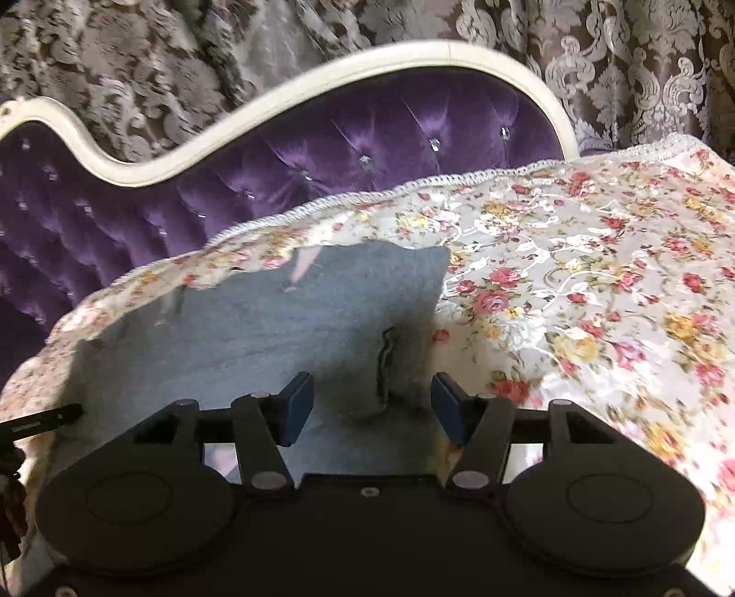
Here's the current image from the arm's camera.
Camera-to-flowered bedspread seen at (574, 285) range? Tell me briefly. I'd estimate 0.213 metres.
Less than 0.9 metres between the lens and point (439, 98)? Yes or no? Yes.
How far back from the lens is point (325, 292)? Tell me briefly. Around 0.278 metres.
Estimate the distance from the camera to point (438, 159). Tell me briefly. I'd say 0.412 metres.
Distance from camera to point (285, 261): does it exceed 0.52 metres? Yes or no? No.
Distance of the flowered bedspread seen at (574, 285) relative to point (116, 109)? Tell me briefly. 0.687 metres or so.
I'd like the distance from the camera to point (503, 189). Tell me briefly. Close to 0.338 metres.
